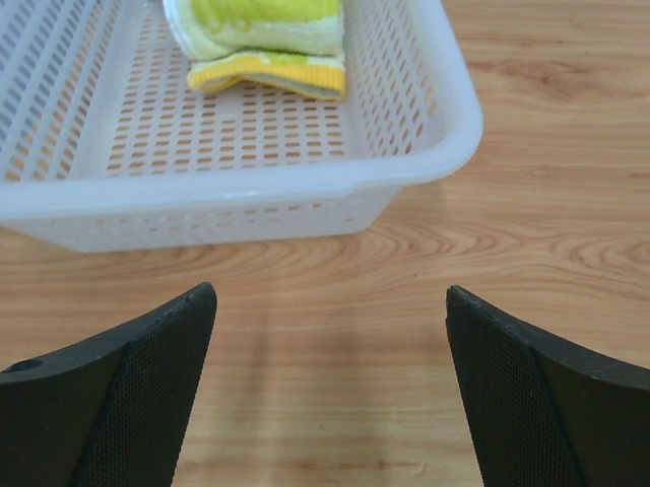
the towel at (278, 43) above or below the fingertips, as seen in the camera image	Above
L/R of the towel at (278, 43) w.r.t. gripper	Left
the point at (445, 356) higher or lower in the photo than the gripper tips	Lower
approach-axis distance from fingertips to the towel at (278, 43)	9 in
